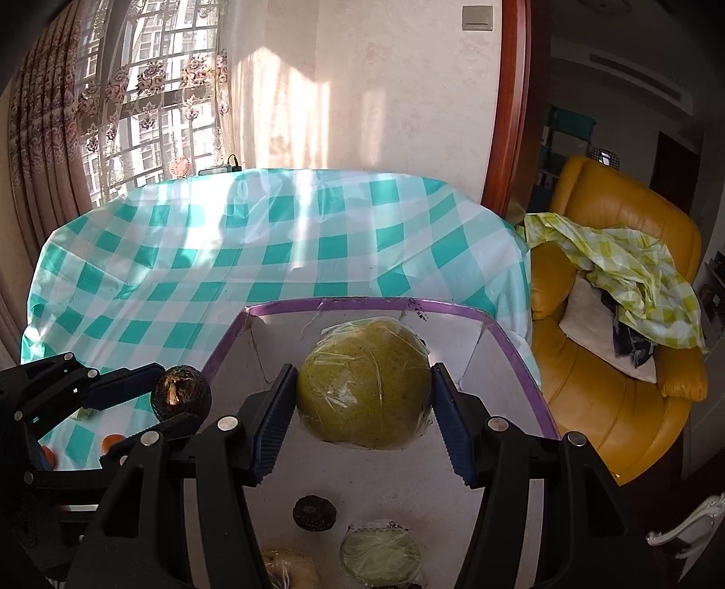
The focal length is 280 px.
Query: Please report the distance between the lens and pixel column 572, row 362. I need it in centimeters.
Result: 61.9 cm
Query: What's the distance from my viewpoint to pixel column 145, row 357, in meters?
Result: 0.318 m
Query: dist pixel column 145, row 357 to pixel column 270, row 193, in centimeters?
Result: 41.6 cm
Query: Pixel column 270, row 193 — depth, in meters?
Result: 0.554 m
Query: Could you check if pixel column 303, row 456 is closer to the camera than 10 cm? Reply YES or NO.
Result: NO
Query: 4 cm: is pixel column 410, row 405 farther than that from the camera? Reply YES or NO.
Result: YES
